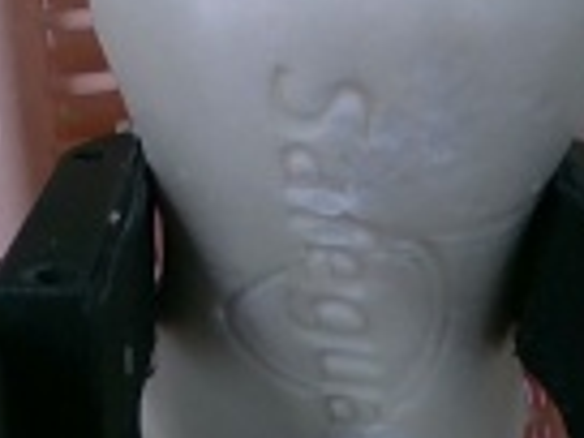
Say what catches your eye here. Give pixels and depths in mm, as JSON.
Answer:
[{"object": "white soap bar", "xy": [367, 156], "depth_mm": 78}, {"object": "pink slotted soap dish", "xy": [6, 27], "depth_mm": 118}]

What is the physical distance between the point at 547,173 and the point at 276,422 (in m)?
0.034

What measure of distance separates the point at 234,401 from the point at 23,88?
0.054 metres

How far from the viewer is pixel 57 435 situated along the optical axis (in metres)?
0.073

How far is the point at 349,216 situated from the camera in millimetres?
81

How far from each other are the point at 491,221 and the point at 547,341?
0.014 m

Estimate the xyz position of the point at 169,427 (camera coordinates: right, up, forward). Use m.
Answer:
(-0.012, -0.020, 0.093)

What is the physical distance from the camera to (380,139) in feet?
0.254

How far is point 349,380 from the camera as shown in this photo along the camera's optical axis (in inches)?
3.40

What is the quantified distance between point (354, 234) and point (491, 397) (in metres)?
0.023

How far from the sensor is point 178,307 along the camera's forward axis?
89 millimetres

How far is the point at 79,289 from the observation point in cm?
7.0

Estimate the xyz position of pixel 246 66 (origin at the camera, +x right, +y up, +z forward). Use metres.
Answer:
(-0.004, 0.012, 0.074)

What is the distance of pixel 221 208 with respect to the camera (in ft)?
0.268

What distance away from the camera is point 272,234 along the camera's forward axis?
82 millimetres
